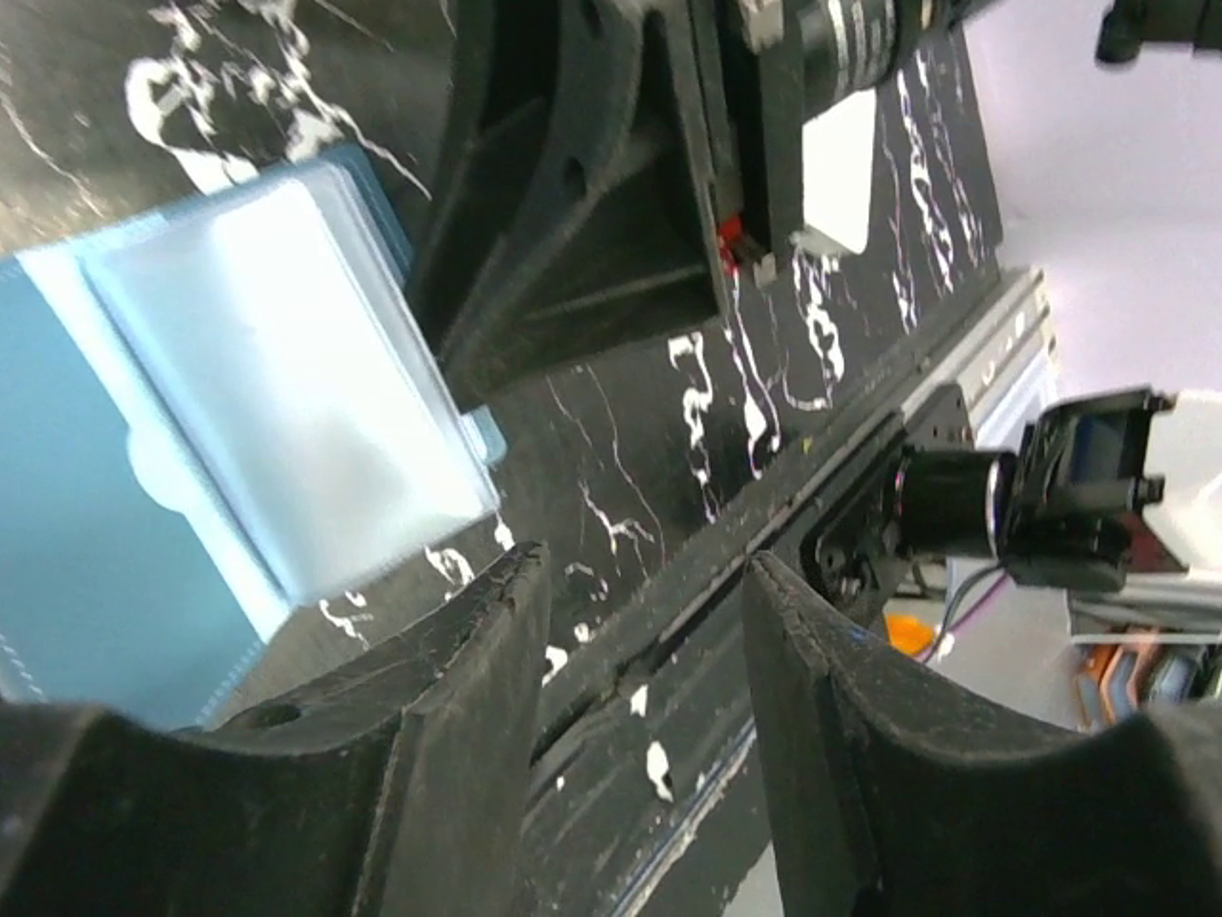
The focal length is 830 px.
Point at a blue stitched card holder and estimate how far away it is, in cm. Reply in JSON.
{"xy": [172, 444], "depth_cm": 19.2}
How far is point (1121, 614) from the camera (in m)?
0.719
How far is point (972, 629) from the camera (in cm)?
55.6
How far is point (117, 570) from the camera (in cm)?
17.7
